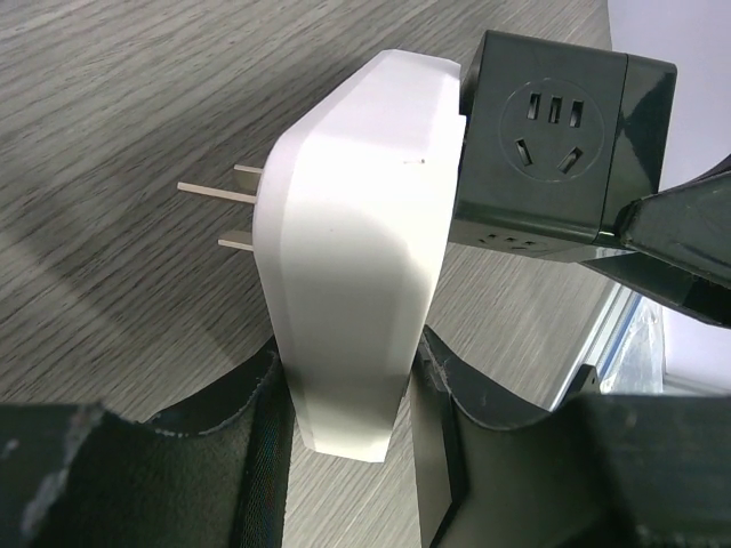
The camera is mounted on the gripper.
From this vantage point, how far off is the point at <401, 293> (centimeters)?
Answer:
It's 8.0 cm away.
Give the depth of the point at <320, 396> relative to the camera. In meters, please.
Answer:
About 0.118 m.
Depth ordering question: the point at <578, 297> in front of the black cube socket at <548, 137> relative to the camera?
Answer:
No
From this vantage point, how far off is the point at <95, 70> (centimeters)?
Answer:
11.4 cm.
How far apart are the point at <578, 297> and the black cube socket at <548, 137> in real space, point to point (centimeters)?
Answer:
They're about 27.8 cm apart.
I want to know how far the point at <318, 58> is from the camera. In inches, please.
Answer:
6.3 in from the camera.
